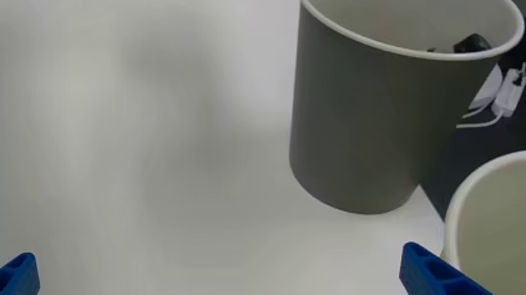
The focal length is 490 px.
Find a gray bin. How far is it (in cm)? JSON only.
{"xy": [359, 117], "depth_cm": 45.1}
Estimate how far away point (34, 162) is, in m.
0.582
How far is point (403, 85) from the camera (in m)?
0.407
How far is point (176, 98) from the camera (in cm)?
69.1
